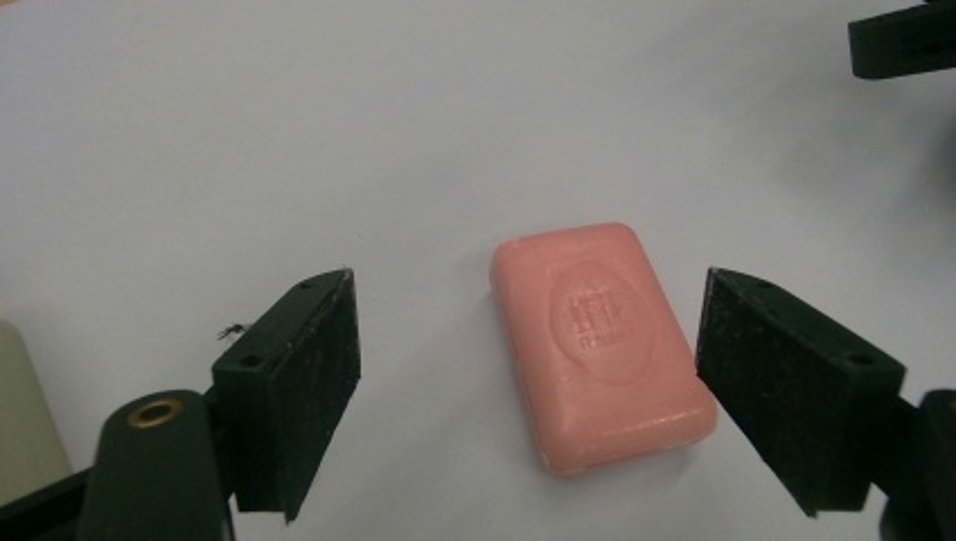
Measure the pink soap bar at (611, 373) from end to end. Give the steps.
Actual span ≈ 7.3 cm
Opposite edges: (572, 231), (635, 457)
Span in the image = √((635 - 572)² + (457 - 231)²) = 235 px
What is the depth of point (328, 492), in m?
0.148
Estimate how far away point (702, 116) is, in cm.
24.1
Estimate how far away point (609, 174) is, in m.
0.219
